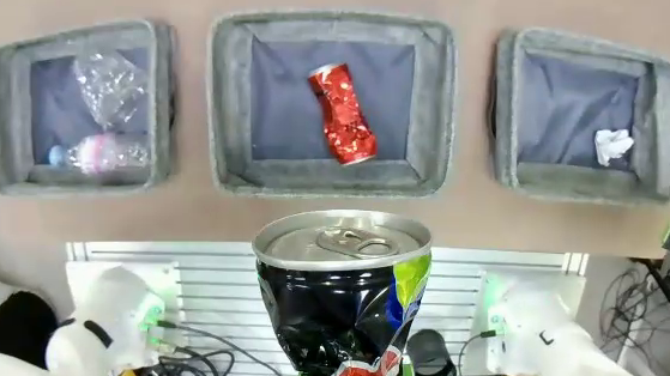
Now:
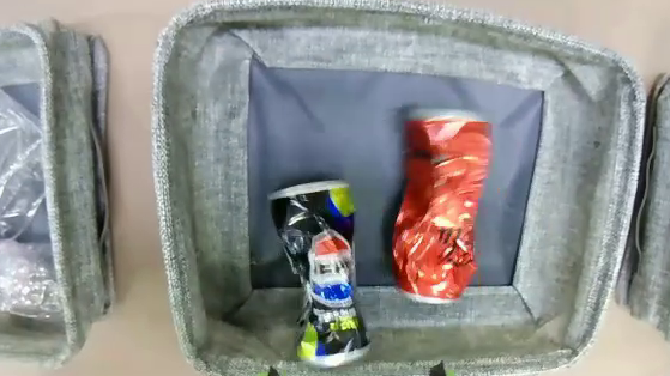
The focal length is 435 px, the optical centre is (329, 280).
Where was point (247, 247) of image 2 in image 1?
[250, 135]
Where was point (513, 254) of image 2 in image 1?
[404, 140]
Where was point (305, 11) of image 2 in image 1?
[275, 15]
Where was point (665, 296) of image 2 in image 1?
[507, 161]
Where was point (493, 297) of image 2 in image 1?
[394, 166]
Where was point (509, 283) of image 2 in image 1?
[404, 158]
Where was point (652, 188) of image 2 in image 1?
[497, 97]
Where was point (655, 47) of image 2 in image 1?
[501, 11]
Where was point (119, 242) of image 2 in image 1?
[178, 137]
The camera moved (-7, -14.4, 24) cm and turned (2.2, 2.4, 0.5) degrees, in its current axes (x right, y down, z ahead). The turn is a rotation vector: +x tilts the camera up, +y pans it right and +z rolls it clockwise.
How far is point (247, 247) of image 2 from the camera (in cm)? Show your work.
Match in image 1: (250, 135)
Lens distortion: too large to triangulate
Depth by eye ≈ 30.5 cm
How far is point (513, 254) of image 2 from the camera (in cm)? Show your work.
Match in image 1: (404, 140)
Lens distortion: too large to triangulate
Depth by eye ≈ 31.9 cm
